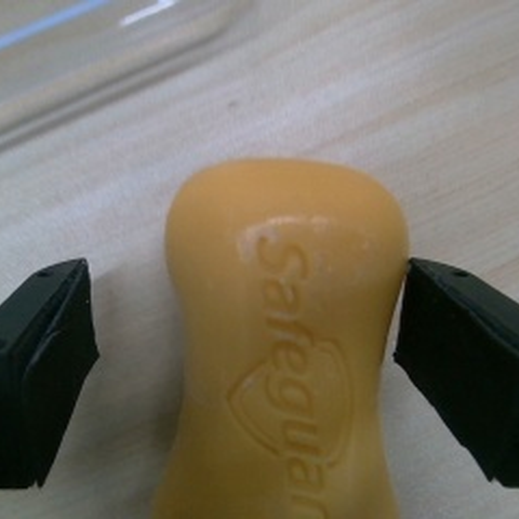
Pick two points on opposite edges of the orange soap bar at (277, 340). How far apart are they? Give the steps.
Physical size ≈ 3.4 cm
Edge pixels: (189, 337), (384, 345)
Size in pixels = √((384 − 189)² + (345 − 337)²) = 195 px
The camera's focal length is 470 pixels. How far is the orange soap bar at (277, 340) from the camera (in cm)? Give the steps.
Distance = focal length × physical size / size in pixels = 470 × 3.4 / 195 = 8.2 cm
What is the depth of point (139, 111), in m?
0.119
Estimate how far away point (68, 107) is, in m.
0.118
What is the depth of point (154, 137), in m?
0.119
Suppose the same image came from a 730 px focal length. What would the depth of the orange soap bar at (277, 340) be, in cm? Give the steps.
Distance = focal length × physical size / size in pixels = 730 × 3.4 / 195 = 12.7 cm
